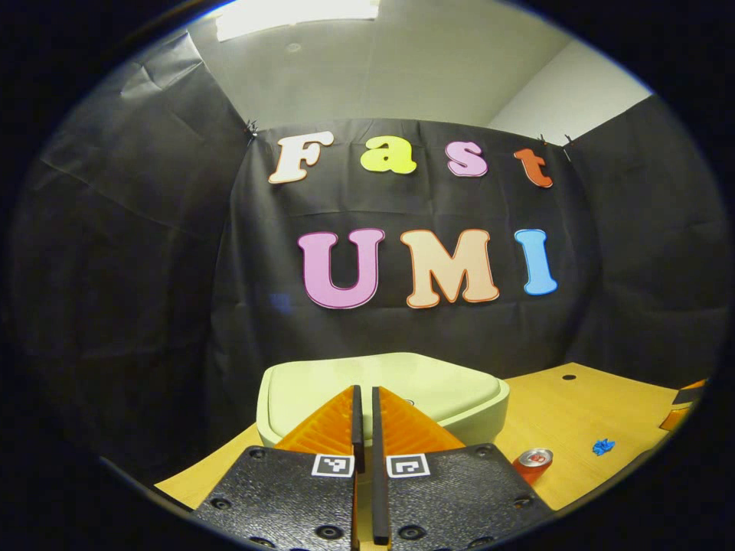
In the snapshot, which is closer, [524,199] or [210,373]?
[210,373]

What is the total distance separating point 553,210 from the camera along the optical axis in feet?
2.50

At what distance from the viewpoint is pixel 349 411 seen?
0.12 meters

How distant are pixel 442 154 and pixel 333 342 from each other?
0.96 meters

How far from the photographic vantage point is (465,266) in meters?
0.79

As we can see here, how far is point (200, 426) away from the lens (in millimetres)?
520

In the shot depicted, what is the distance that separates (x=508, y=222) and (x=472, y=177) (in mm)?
258

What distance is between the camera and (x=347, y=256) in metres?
0.81

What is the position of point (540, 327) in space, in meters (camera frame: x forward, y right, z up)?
(0.716, 0.643, -0.217)

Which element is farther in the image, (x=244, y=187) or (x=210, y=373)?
(x=244, y=187)

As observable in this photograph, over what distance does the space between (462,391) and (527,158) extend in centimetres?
120.4

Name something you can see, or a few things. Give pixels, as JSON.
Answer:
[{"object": "small scrap", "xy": [602, 447]}]

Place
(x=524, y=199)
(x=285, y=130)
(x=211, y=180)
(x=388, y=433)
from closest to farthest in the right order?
(x=388, y=433), (x=211, y=180), (x=524, y=199), (x=285, y=130)

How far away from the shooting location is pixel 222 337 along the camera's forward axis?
0.75 meters

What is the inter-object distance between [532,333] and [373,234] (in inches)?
28.33

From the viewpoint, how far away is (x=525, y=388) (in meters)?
0.56

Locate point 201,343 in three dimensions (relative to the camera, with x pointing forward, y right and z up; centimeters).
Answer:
(66.8, -57.8, -26.8)

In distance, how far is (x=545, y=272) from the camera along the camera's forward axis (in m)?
0.73
